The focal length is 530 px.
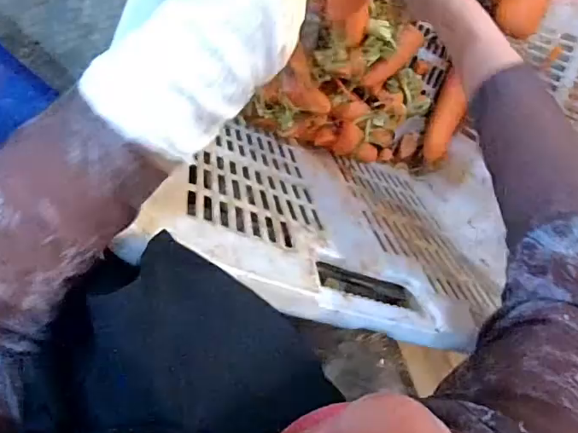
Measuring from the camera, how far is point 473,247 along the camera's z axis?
22.69 inches

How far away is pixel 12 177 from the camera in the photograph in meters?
0.210

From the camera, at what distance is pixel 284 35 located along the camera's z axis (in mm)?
220

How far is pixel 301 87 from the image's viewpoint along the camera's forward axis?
55.0cm

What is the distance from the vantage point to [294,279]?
355 millimetres

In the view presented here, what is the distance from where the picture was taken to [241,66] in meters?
0.215

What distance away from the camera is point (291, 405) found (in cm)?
30.7

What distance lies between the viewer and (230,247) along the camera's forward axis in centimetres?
35.4

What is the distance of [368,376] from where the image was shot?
818 mm
